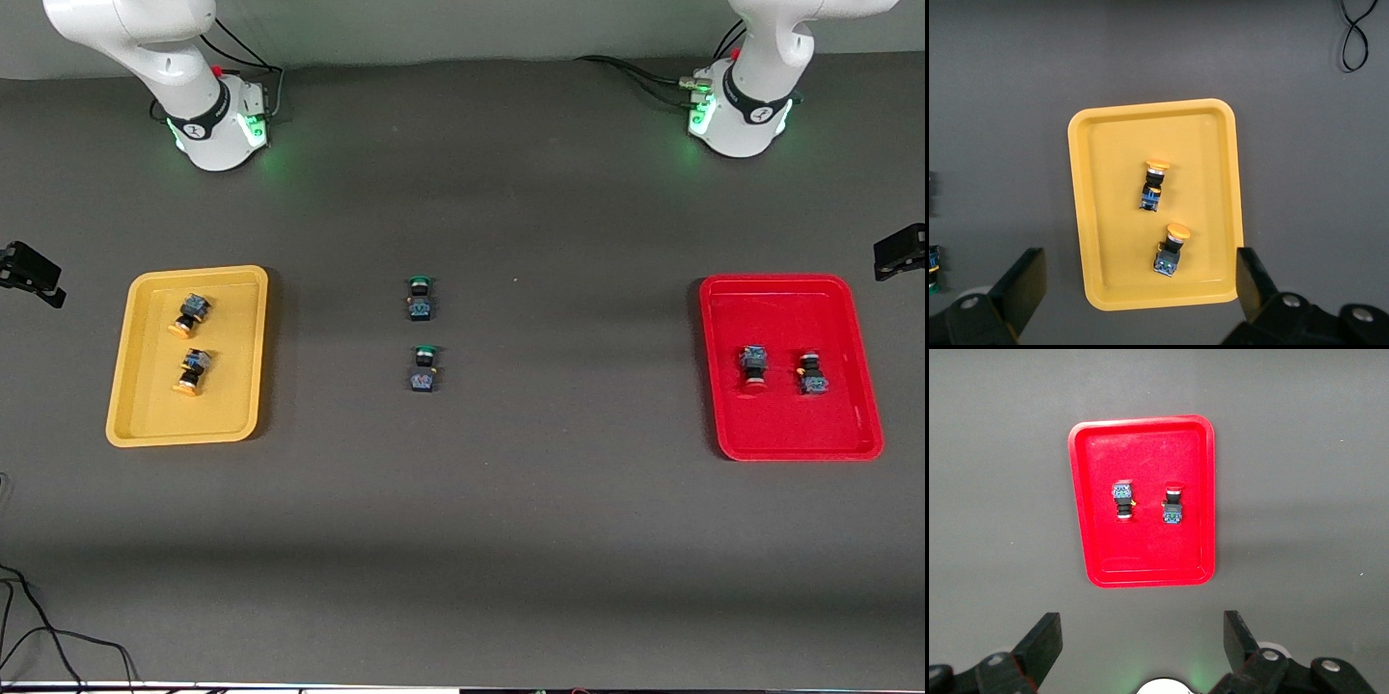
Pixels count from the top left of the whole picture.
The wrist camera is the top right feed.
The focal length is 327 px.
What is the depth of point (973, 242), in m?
0.57
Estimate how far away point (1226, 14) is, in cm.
53.0
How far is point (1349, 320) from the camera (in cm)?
9.3
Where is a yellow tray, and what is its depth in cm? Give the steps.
Position in the image: (1111, 194)
Edge pixels: (1149, 103), (1165, 306)
Size in the image = √((1165 - 1149)² + (306 - 103)²) = 204 px
True size ≈ 33.4 cm
Distance from the camera = focal length × true size / size in the image = 327 × 33.4 / 204 = 53.5 cm
